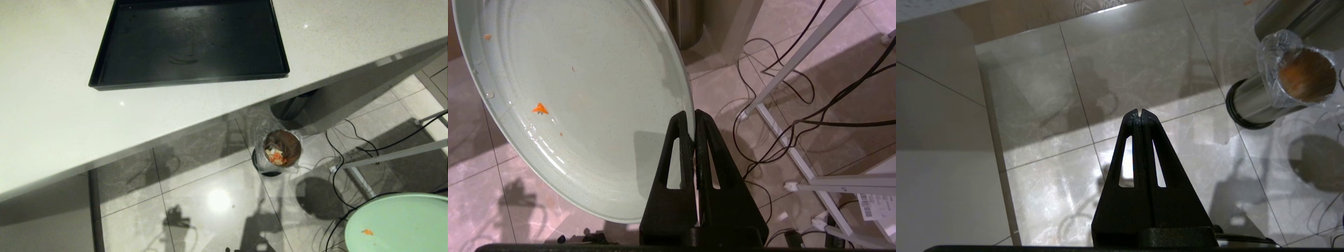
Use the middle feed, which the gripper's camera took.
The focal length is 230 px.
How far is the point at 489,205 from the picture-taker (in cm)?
91.4

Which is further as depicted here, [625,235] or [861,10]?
[861,10]

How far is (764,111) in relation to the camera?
0.803 m

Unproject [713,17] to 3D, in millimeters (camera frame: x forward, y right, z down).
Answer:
(936, 173, -456)

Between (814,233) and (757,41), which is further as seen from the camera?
(757,41)

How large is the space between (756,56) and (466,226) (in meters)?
1.405

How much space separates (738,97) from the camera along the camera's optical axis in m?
0.982

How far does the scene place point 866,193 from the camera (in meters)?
0.525

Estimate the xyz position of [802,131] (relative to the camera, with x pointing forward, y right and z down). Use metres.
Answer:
(0.935, 0.543, 0.020)

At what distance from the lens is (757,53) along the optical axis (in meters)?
1.028

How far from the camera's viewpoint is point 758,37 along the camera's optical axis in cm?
104.8

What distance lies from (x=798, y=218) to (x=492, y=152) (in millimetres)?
1283

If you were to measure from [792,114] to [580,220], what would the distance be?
3.202ft

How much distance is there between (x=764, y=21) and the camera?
106.7cm

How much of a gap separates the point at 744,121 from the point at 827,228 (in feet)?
1.596

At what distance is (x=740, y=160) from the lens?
0.913m

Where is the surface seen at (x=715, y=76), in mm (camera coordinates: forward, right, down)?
(1012, 195, -226)

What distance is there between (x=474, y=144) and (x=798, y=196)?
1.376m

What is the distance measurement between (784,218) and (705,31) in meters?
0.875

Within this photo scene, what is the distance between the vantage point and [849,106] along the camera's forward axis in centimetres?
95.4
